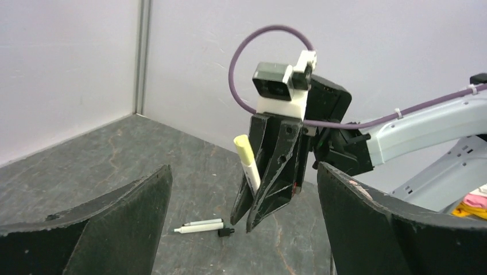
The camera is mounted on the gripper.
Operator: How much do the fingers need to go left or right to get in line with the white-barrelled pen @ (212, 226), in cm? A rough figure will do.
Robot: left 7 cm
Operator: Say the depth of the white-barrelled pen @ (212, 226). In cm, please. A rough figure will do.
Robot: approx. 51 cm
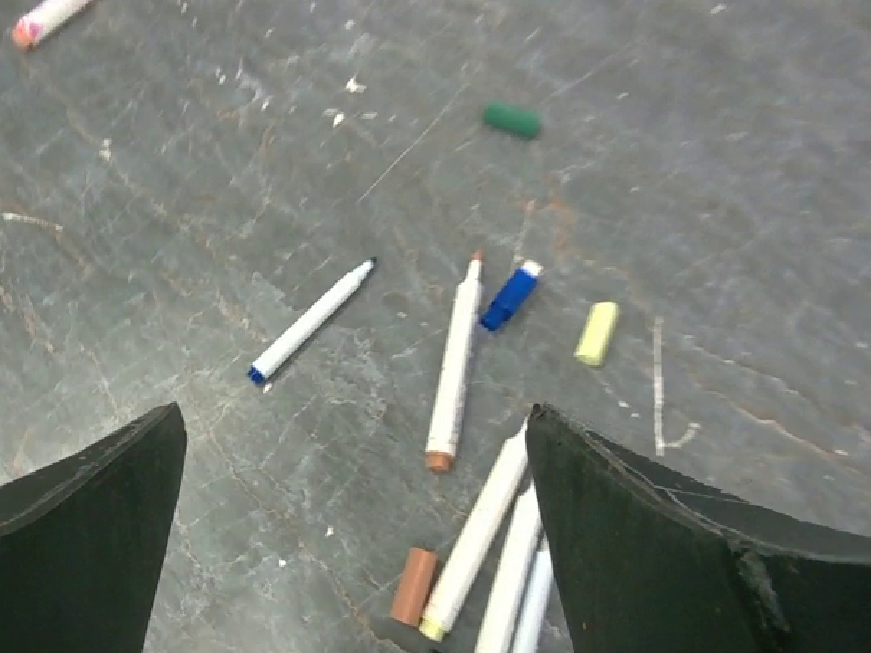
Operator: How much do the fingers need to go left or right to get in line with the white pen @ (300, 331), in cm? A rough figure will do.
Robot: left 3 cm
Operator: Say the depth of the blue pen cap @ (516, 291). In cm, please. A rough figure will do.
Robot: approx. 30 cm
